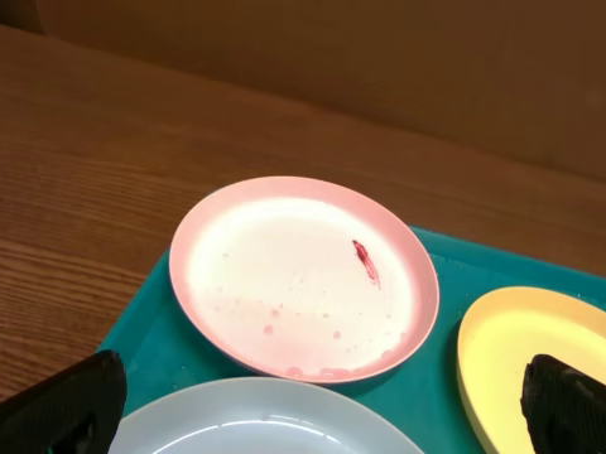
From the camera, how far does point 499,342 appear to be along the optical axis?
28.7cm

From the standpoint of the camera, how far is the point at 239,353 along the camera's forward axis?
0.240m

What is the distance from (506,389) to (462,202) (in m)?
0.233

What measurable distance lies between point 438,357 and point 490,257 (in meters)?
0.129

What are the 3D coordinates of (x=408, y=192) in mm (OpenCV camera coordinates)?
(114, -37, 438)

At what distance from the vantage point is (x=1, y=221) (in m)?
0.296

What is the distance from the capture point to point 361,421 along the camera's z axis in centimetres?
20.9

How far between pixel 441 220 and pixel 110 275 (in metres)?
0.299

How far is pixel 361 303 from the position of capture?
28.8cm

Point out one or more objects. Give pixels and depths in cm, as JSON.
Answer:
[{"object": "pale blue plate", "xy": [260, 423], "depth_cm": 20.8}]

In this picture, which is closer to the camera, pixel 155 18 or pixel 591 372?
pixel 591 372

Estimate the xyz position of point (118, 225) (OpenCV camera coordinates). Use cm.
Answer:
(-13.9, -0.1, 31.6)

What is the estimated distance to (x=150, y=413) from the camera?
0.189 meters

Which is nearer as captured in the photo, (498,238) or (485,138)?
(498,238)

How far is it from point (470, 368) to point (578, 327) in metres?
0.119

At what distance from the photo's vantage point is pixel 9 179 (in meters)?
0.332

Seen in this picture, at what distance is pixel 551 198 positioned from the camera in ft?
1.626

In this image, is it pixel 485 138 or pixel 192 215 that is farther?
pixel 485 138
